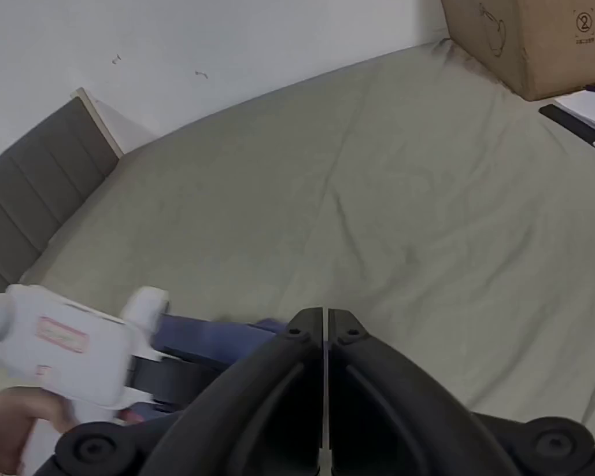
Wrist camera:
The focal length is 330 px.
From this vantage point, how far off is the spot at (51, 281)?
0.746 m
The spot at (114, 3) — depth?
0.931 m
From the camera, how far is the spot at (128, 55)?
1.088 m
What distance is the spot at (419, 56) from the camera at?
0.852 m
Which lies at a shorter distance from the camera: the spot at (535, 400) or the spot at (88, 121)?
The spot at (535, 400)
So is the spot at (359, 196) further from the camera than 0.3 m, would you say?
Yes
